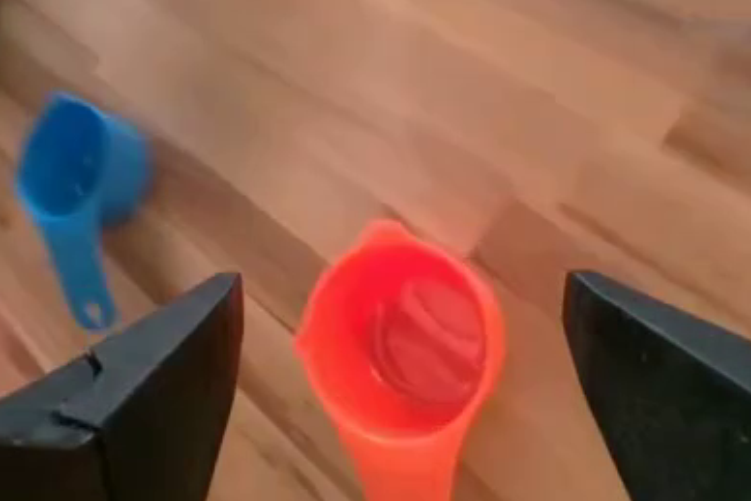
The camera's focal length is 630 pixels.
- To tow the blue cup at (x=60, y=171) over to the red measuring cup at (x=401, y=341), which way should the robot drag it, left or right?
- right
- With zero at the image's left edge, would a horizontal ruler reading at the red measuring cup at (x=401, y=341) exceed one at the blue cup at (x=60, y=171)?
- yes
